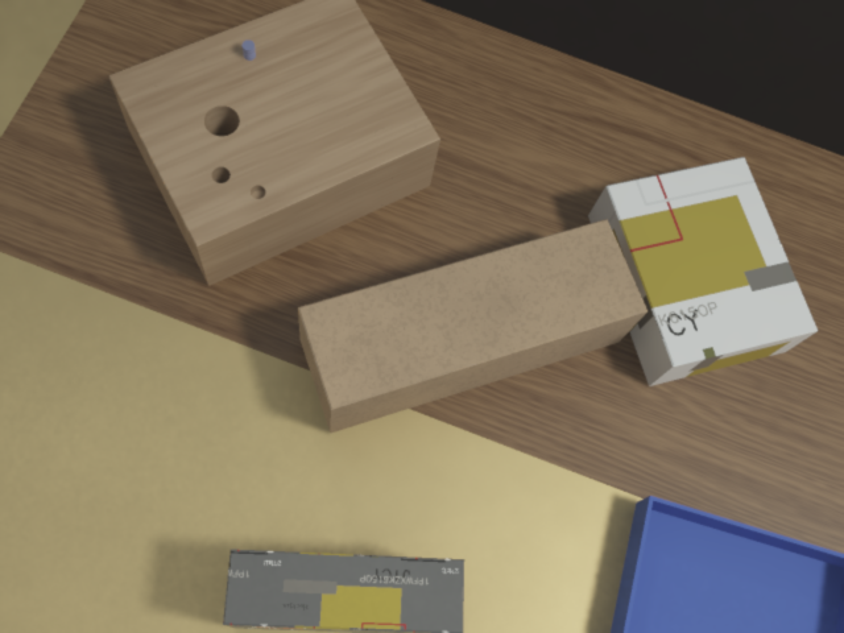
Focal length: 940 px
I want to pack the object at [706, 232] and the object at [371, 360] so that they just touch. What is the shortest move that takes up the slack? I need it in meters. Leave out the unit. 0.009
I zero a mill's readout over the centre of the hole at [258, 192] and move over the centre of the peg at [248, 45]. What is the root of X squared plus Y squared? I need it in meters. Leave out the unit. 0.086
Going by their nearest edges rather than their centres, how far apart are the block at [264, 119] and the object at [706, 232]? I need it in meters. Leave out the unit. 0.100
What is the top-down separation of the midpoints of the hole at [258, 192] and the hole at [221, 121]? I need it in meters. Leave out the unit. 0.048
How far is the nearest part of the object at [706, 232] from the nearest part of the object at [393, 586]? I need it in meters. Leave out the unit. 0.159
